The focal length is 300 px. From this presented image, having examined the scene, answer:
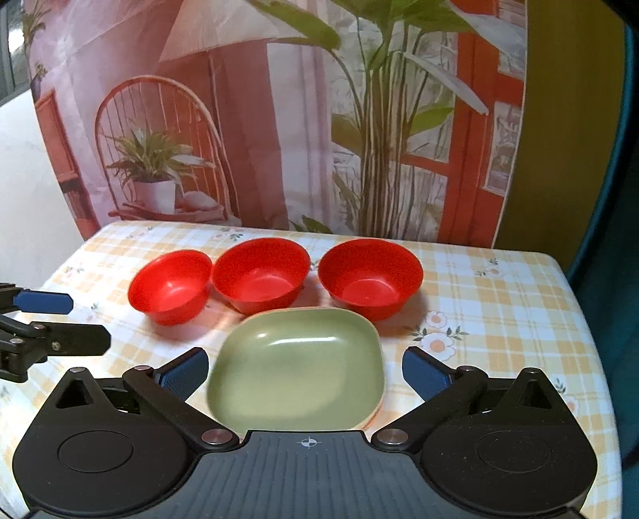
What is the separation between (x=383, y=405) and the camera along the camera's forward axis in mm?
254

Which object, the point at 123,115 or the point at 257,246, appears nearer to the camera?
the point at 257,246

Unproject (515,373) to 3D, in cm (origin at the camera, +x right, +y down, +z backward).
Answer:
(22.4, 10.3, -25.2)

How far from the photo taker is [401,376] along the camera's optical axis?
27.6 centimetres

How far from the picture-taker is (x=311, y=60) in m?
0.365

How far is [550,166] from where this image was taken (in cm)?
34.6

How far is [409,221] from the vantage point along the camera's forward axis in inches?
19.51

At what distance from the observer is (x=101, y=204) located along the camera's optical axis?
74.4 centimetres

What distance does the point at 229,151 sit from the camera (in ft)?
1.709

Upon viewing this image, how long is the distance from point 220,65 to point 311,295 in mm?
417

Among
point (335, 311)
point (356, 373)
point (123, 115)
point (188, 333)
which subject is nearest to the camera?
point (356, 373)

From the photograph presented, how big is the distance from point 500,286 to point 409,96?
0.304m

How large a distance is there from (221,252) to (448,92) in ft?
1.428

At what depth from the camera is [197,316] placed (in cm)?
36.4

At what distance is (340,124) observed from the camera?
1.412 feet

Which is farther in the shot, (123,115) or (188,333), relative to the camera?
(123,115)

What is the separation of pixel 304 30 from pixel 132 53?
0.374 meters

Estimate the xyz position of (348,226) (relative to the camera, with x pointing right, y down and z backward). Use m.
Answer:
(0.076, -0.099, -0.558)

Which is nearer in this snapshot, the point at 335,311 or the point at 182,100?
the point at 335,311

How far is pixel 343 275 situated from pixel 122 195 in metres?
0.675

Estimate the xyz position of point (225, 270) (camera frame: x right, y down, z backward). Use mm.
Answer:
(-104, -10, -370)

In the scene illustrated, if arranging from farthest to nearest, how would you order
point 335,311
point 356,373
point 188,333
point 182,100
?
point 182,100
point 188,333
point 335,311
point 356,373

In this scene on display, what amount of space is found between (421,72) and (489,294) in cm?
32.8
